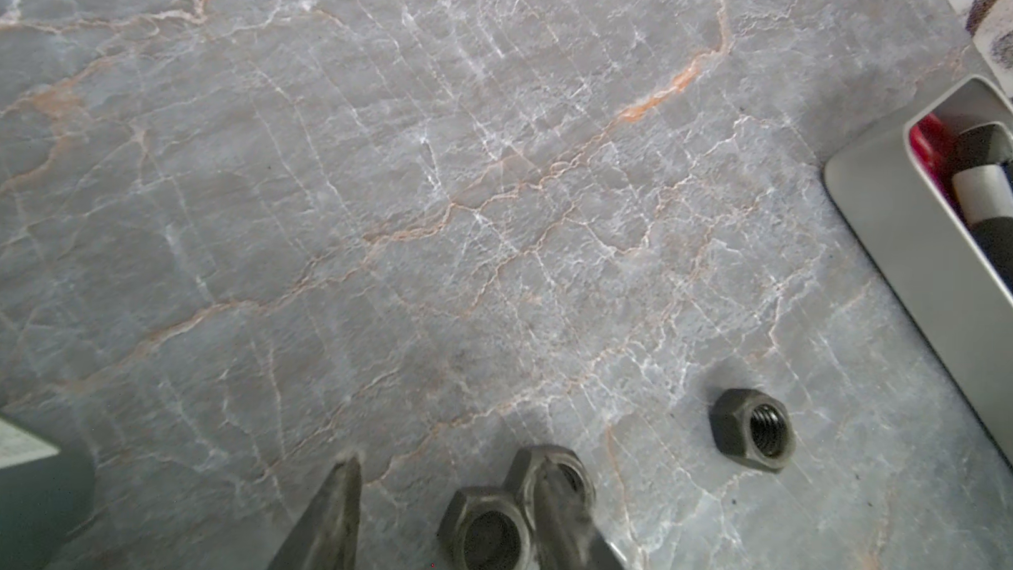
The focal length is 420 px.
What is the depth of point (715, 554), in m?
0.127
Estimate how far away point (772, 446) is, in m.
0.132
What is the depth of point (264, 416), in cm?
10.8
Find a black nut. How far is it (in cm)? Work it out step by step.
Location: (747, 415)
Edge pixels: (737, 460), (769, 396)
Size in pixels = √((769 - 737)² + (460 - 396)²) = 72 px
Physical size ≈ 2.2 cm
Depth = focal length × physical size / size in pixels = 420 × 2.2 / 72 = 12.8 cm
